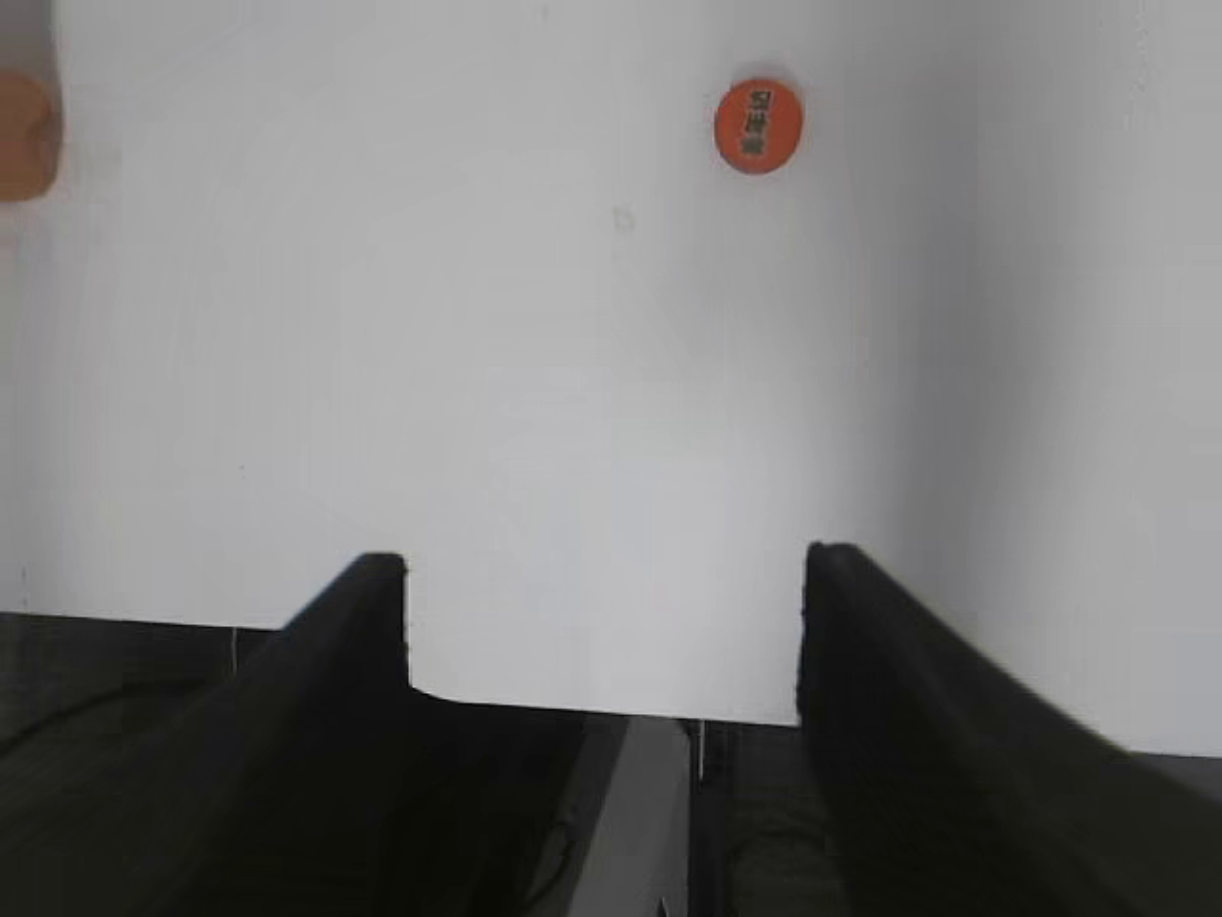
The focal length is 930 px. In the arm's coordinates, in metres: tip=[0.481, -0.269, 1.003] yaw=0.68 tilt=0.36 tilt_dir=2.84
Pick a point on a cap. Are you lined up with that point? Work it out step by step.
Cap: pixel (760, 125)
Spot straight below the gripper: (722, 415)
Offset right in the picture ~ 0.013 m
Offset up in the picture ~ 0.099 m
Picture right, in the arm's axes = (cos(yaw), sin(yaw)) = (cos(0.68), sin(0.68)) = (0.778, 0.629)
Picture up, in the arm's axes = (-sin(yaw), cos(yaw)) = (-0.629, 0.778)
Move = offset right * picture right + offset up * picture up = 0.013 * (0.778, 0.629) + 0.099 * (-0.629, 0.778) = (-0.052, 0.085) m
Target = tip + move = (0.481, -0.269) + (-0.052, 0.085) = (0.429, -0.184) m
Length of the move = sqrt((-0.052)**2 + 0.085**2) = 0.100 m
Lined up (within 0.02 m)? 0.100 >= 0.02, so no
